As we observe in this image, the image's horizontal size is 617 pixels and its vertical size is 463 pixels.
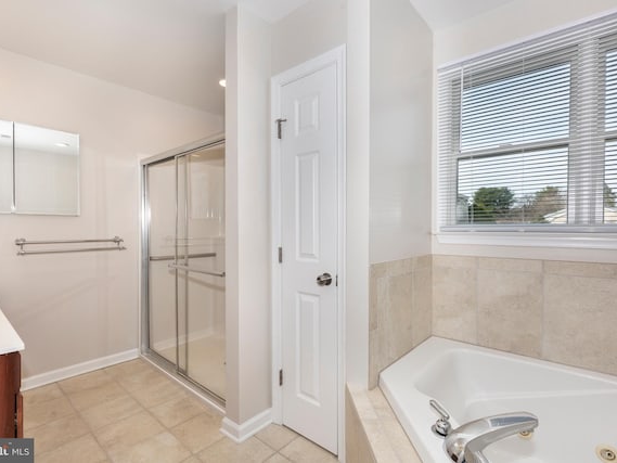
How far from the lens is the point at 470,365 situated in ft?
5.99

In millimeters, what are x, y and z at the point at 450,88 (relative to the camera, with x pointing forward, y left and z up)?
(2065, -928, 936)

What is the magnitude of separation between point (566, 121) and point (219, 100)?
2835 mm

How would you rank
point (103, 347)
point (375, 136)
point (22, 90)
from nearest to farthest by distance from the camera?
point (375, 136) → point (22, 90) → point (103, 347)

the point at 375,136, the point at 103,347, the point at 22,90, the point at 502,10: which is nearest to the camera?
the point at 375,136

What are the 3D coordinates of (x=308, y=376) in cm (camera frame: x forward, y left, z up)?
(178, 0, -82)

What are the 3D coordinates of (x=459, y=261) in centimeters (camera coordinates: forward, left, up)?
(202, -96, -19)

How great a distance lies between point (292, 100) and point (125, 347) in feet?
8.62

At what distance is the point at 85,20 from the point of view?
1951 mm

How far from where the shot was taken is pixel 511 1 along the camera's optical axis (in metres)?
1.82

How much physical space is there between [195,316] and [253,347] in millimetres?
947

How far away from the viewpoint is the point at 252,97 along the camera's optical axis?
1.88 meters

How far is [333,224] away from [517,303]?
116cm

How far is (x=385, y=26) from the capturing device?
5.26 feet

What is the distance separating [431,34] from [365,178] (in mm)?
1284

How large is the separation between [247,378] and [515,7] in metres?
2.65

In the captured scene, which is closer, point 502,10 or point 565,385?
point 565,385

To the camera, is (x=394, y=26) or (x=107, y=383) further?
(x=107, y=383)

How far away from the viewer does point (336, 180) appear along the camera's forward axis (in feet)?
5.42

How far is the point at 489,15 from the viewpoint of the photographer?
1.90 m

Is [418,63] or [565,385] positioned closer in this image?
[565,385]

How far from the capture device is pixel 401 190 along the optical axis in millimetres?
1777

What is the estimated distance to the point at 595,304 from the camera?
5.18 feet
